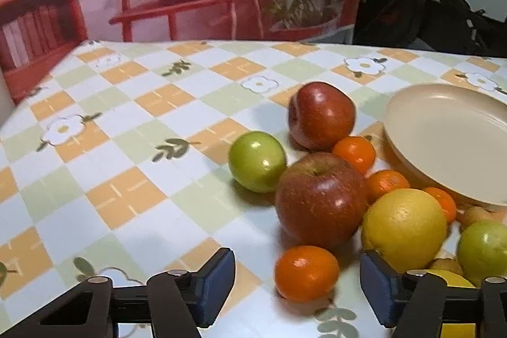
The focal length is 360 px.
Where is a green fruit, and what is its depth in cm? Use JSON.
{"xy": [255, 157], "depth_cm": 27.2}
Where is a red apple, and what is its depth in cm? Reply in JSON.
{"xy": [320, 192], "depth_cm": 22.4}
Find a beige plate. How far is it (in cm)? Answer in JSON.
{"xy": [460, 139], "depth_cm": 35.8}
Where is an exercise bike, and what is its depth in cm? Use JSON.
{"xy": [395, 4], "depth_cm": 130.5}
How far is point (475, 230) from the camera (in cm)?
22.8
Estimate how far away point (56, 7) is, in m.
0.589
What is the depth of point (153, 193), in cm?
28.8
